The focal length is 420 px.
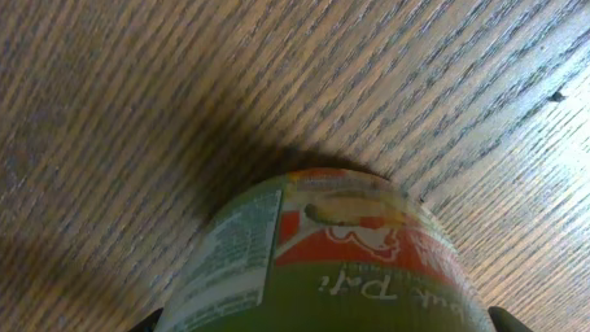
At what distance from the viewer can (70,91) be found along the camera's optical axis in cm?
9.9

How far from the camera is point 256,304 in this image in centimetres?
6.6

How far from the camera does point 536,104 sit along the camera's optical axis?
0.093 meters

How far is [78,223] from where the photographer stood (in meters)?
0.112

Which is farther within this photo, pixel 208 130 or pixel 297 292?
pixel 208 130

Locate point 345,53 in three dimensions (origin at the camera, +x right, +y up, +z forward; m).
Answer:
(0.011, 0.024, 0.092)

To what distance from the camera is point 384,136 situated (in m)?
0.098

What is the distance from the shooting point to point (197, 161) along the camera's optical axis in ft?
0.340

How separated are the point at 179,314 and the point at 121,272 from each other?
0.051 metres

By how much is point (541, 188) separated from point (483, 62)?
0.121 ft

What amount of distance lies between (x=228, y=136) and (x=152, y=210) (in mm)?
29

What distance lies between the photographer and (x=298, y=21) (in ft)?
0.295

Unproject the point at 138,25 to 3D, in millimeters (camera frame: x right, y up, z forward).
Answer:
(-33, 30, 93)

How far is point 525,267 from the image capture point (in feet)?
0.361

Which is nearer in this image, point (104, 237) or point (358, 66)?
point (358, 66)

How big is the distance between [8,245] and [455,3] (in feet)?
0.411

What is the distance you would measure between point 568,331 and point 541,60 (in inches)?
3.29

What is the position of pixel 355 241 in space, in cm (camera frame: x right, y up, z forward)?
(1.1, -1.4, 7.4)

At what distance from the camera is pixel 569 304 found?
114mm

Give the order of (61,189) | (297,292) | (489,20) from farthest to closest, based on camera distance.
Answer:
(61,189) > (489,20) > (297,292)

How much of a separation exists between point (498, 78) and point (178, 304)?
0.269 ft

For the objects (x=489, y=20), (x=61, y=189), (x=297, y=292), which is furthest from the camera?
(x=61, y=189)
